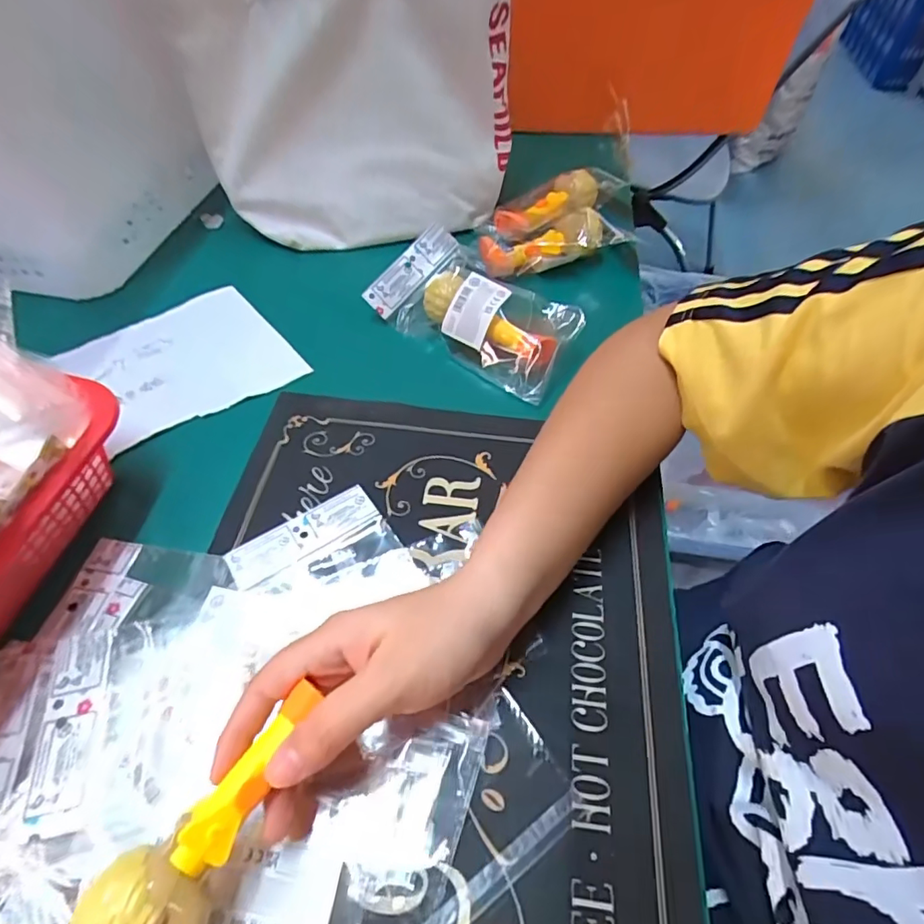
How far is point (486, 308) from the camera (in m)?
0.430
